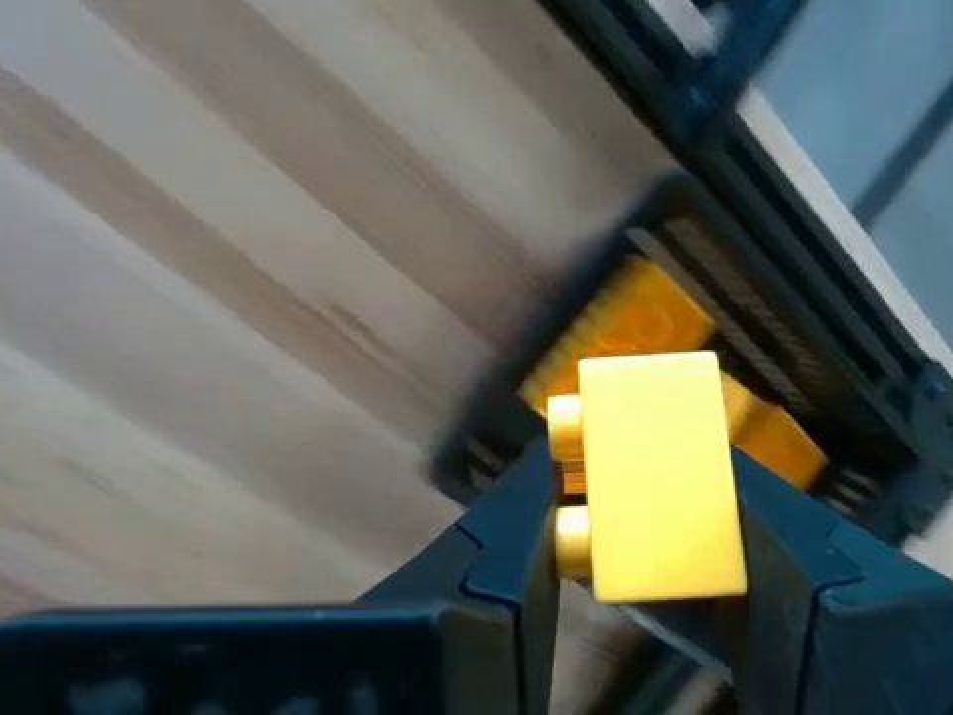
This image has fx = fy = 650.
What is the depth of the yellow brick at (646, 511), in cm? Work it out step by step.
Real span ~ 3.3 cm
Opposite edges: (635, 354), (653, 600)
Span in the image = sqrt((653 - 635)**2 + (600 - 354)**2) = 247 px
Distance from the camera = focal length * real span / span in the image = 650 * 3.3 / 247 = 8.7 cm
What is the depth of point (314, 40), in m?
0.191
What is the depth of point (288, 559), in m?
0.218
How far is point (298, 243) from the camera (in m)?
0.200
